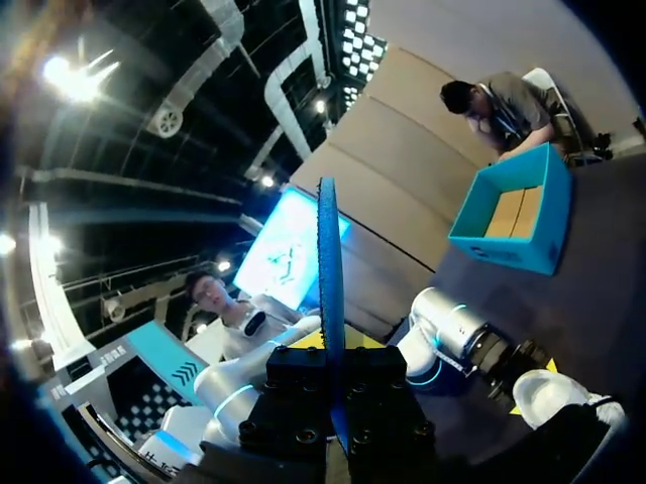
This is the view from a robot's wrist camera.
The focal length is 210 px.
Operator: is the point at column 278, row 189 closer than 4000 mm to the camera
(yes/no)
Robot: No
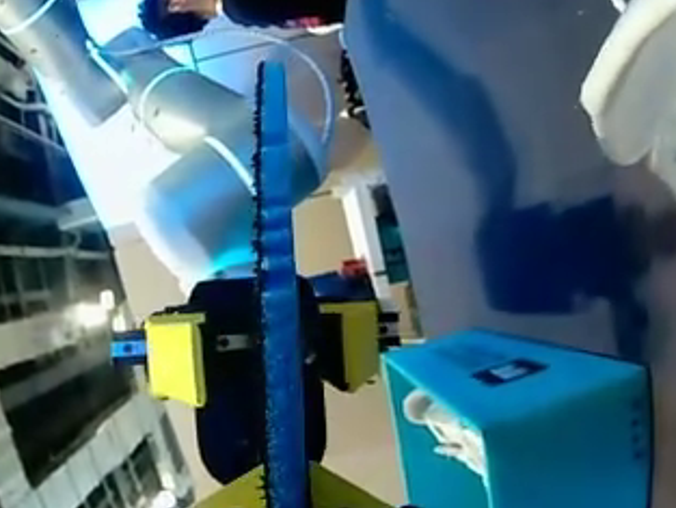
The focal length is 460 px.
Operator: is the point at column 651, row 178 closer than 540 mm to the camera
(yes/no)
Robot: Yes
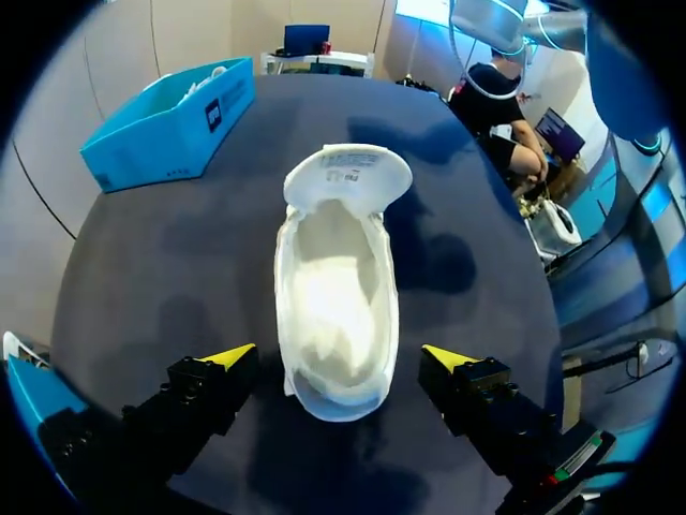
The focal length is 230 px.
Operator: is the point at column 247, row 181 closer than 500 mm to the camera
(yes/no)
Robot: Yes
